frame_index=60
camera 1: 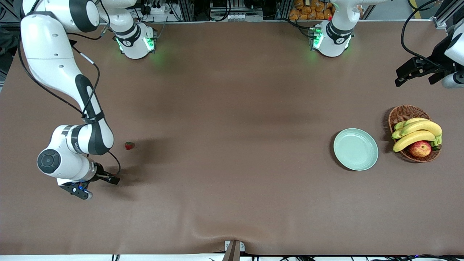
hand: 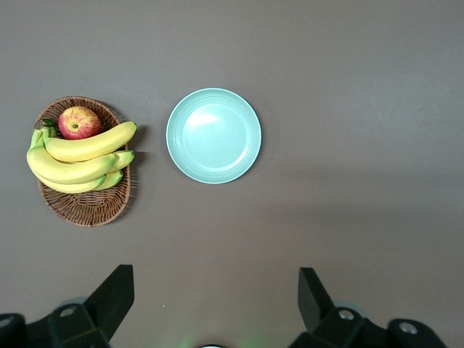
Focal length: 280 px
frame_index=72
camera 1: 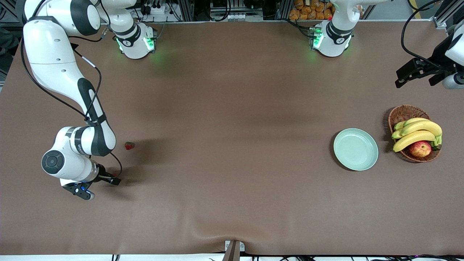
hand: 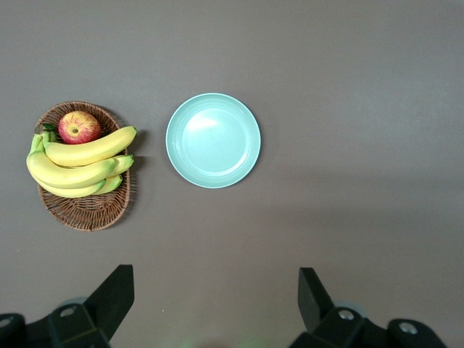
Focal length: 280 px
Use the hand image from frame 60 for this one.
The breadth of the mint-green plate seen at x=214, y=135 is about 7.8 inches.
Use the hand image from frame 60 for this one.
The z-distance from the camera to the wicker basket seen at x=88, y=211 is 24.9 inches.
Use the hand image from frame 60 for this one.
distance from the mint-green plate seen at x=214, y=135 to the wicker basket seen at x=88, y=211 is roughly 13.1 inches
